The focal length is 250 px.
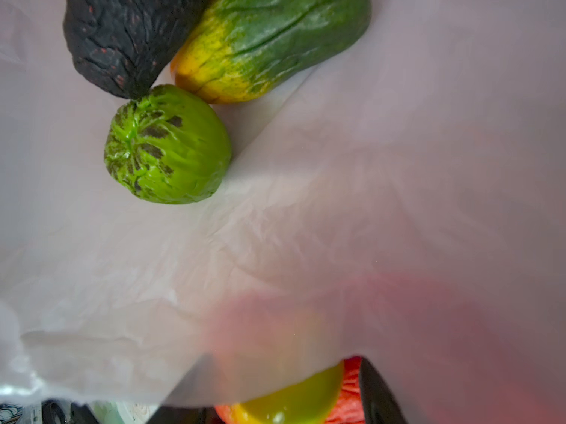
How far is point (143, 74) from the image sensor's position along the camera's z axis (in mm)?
125

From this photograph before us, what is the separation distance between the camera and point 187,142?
13.7 cm

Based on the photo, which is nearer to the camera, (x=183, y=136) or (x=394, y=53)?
(x=394, y=53)

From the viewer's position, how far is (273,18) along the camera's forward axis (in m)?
0.118

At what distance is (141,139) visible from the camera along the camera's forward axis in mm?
137

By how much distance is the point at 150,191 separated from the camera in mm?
144

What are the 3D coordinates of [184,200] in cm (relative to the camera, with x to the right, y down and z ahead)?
(-5.9, -0.6, 15.3)

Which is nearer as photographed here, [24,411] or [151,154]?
[151,154]

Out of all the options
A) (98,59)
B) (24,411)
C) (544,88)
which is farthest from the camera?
(24,411)

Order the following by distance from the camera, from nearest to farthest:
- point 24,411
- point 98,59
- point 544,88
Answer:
point 544,88
point 98,59
point 24,411

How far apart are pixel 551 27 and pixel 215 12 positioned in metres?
0.137

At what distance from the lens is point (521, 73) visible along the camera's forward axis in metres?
0.099

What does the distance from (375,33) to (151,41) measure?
10.2cm

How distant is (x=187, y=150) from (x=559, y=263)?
178mm

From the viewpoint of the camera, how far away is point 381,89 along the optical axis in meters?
0.119

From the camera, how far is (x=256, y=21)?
120 mm

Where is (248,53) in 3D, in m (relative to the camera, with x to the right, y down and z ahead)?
(-0.017, -0.073, 0.127)

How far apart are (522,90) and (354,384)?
0.433 ft

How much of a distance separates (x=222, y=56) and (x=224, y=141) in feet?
0.134

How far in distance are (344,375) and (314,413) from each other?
0.023 m

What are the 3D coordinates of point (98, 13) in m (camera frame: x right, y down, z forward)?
(-0.076, -0.077, 0.109)

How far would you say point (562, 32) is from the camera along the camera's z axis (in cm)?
9.3

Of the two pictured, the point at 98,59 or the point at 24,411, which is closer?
the point at 98,59
